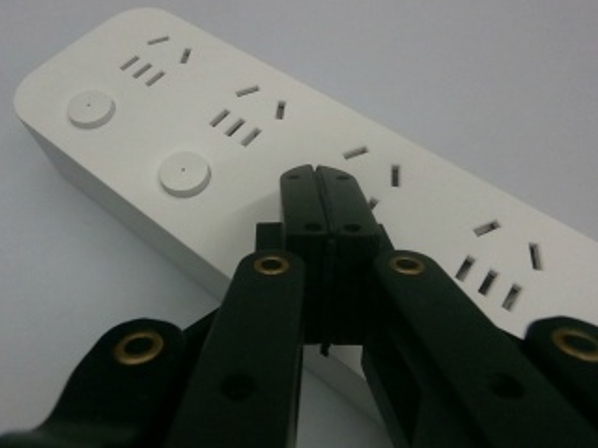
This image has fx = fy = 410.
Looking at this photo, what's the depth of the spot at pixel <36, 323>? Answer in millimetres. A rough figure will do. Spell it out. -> One hundred twenty-five millimetres.
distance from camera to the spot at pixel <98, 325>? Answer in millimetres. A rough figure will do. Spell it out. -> One hundred twenty-five millimetres.
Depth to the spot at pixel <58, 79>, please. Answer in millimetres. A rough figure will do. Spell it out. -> One hundred thirty-two millimetres.
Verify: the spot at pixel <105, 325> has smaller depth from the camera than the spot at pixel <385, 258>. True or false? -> False.
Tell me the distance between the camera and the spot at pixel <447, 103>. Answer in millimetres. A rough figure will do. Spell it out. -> One hundred seventy-four millimetres.
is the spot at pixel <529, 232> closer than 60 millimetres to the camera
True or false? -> False.
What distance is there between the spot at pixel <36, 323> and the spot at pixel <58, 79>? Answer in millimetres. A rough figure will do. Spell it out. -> Eighty-one millimetres.
